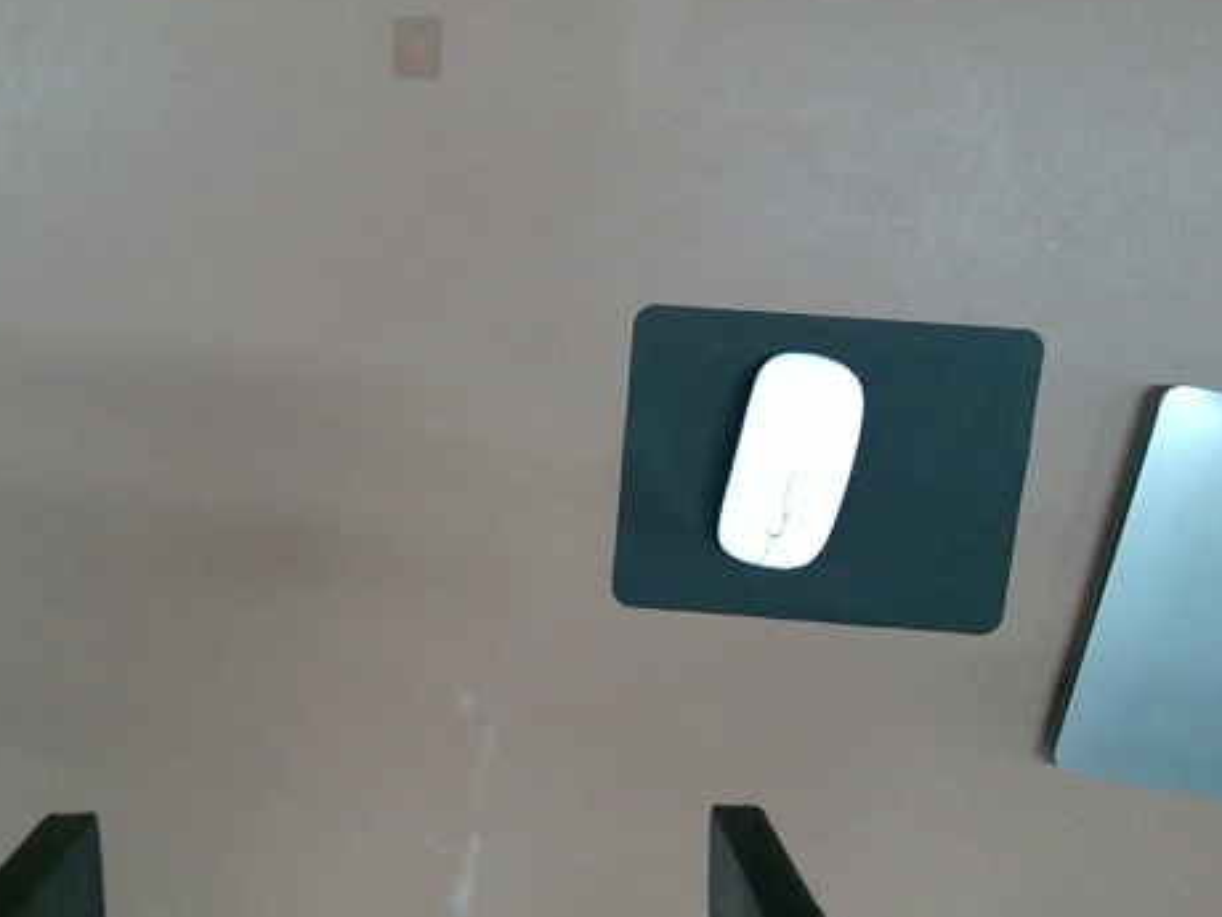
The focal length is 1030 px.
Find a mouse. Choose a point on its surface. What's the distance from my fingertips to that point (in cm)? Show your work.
Where the fingertips would meet: pixel (411, 829), depth ≈ 16.4 cm
Mouse: pixel (800, 429), depth ≈ 51.3 cm
Ahead = object depth − fingertip depth = 51.3 − 16.4 = 34.9 cm
Right of the fingertips ≈ 17.2 cm
Down from the fingertips ≈ -6.7 cm
Straight-line distance = √(ahead² + right² + down²) = √(34.9² + 17.2² + (-6.7)²) = 39.5 cm
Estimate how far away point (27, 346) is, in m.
0.560
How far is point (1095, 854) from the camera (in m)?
0.562
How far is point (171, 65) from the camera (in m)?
0.529
